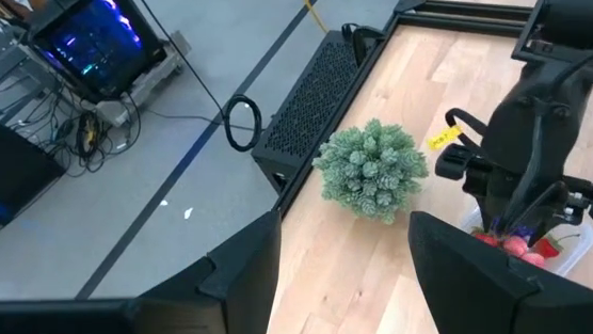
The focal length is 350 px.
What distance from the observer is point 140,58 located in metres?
2.268

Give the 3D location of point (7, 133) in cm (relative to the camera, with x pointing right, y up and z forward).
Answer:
(-155.4, 17.9, 194.1)

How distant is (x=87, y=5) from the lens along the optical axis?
195.1cm

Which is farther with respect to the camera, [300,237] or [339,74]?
[339,74]

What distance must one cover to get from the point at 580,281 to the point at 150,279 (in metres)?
1.593

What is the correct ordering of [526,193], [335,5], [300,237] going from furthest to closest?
[335,5]
[300,237]
[526,193]

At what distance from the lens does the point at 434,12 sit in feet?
2.524

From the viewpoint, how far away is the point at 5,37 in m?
1.956

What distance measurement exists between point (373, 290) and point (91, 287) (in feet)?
5.364

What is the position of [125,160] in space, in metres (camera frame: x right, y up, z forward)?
(-1.005, 0.038, 2.087)

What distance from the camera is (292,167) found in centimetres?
99.6

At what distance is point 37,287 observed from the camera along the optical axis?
1751 mm

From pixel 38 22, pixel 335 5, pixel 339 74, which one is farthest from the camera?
pixel 335 5

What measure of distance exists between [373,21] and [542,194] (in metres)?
2.208

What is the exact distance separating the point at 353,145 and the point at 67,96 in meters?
2.451

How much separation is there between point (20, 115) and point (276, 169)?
2336 millimetres

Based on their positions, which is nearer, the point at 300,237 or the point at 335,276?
the point at 335,276

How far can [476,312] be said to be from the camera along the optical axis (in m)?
0.068

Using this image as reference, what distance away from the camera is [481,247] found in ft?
0.250

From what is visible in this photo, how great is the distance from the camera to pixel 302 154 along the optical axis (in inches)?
39.63

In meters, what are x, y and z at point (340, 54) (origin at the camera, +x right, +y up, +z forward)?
(0.156, 0.389, 1.194)

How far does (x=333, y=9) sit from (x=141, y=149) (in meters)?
1.597

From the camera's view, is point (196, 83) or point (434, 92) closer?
point (434, 92)
